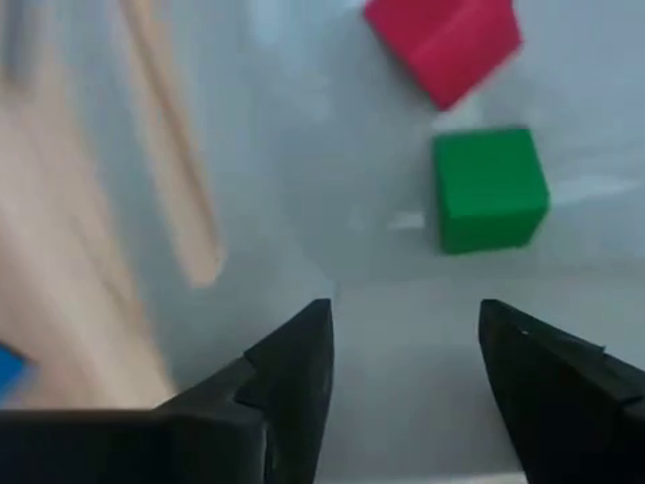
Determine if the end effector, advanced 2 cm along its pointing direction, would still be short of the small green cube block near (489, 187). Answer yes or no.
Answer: yes
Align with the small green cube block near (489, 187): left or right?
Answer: right
